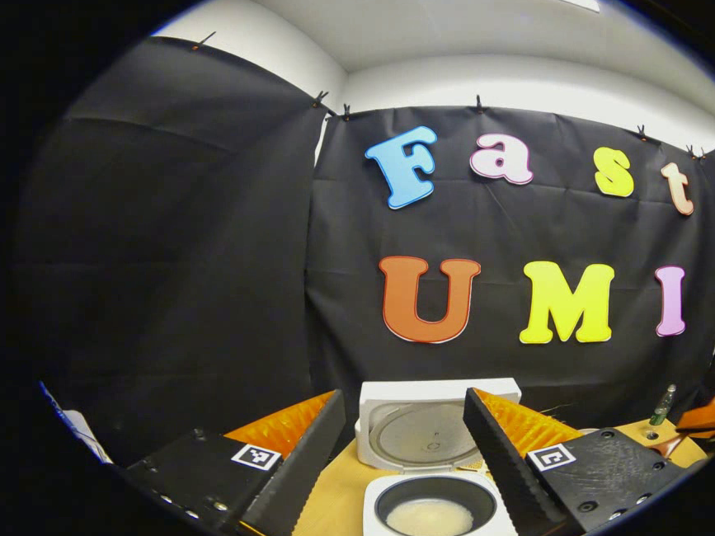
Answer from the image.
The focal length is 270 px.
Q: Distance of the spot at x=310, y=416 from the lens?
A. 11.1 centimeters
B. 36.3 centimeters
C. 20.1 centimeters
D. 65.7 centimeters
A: A
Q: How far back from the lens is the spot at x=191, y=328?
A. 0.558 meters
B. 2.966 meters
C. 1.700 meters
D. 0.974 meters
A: A
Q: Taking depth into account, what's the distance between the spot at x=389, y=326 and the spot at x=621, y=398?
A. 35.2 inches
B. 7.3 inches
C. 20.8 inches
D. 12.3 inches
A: A
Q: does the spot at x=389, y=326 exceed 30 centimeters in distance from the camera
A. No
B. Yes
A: B
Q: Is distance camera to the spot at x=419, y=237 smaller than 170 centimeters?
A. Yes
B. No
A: A
